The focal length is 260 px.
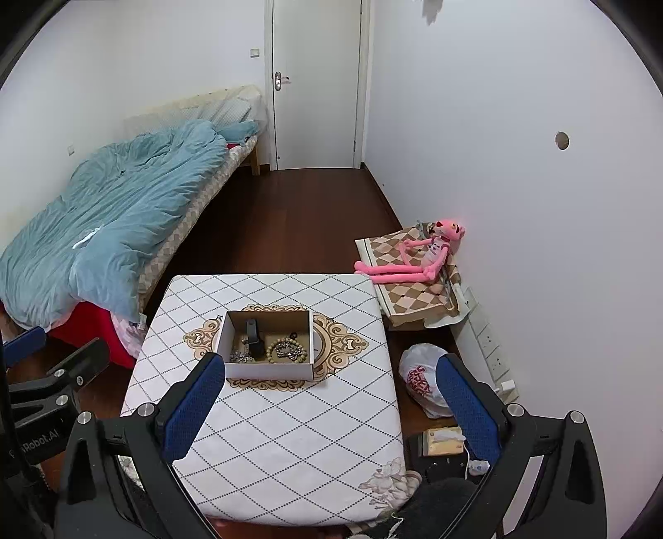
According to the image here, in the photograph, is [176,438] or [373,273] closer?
[176,438]

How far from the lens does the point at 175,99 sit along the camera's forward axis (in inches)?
65.96

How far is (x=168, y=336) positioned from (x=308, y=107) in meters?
2.33

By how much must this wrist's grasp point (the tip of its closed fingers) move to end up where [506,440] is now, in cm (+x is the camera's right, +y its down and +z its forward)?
(5.4, 1.2, -7.6)

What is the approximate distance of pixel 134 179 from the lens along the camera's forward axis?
1069 millimetres

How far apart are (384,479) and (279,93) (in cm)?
265.1

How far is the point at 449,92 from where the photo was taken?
0.76m

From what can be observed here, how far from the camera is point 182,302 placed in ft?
1.95

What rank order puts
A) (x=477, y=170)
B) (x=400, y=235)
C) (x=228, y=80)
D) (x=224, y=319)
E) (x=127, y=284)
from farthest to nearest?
(x=228, y=80)
(x=400, y=235)
(x=477, y=170)
(x=127, y=284)
(x=224, y=319)

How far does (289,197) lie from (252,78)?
4.130ft

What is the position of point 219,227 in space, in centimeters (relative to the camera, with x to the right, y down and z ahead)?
(-77.5, -38.4, 165.8)

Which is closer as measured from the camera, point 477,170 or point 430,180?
point 477,170

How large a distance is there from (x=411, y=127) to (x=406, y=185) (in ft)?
1.18

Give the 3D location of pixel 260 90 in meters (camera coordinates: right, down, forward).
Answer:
(-0.634, -1.773, 1.808)

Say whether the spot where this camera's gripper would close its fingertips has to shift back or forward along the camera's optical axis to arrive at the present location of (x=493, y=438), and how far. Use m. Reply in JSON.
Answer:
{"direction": "back", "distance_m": 0.070}

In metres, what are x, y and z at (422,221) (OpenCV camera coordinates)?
(0.480, -0.316, 1.236)

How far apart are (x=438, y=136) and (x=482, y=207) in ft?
1.50

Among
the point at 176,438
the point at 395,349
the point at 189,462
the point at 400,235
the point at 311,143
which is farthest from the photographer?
the point at 311,143

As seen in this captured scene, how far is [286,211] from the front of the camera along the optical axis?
5.981 feet

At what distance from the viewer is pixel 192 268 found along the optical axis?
4.413 ft

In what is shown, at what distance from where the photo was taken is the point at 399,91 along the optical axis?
4.137 feet

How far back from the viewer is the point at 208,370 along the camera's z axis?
0.09 m

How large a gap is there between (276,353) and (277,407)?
0.387 ft

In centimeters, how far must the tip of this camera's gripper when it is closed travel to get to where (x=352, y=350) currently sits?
40.8

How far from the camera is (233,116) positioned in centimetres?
182.6

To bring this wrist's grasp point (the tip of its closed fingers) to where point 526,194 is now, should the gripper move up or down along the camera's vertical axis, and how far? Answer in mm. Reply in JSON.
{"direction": "up", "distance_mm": 277}

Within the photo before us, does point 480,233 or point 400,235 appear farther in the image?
point 400,235
